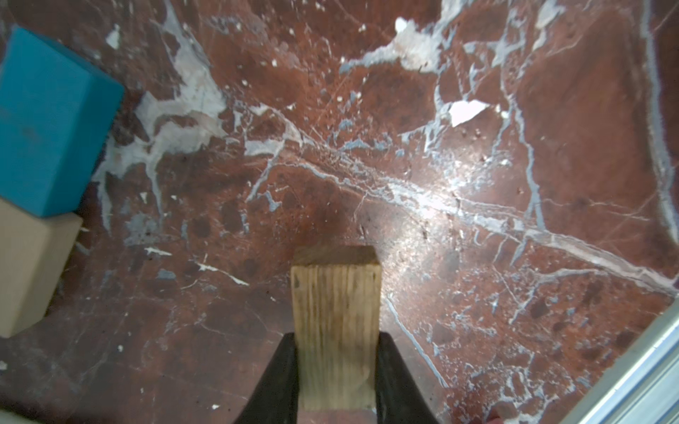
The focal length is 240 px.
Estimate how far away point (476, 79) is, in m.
0.10
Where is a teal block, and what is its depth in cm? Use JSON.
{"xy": [60, 99], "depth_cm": 8.7}
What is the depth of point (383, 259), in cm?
11.8
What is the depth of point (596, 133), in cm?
10.7
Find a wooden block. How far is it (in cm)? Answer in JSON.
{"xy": [336, 276], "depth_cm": 7.5}
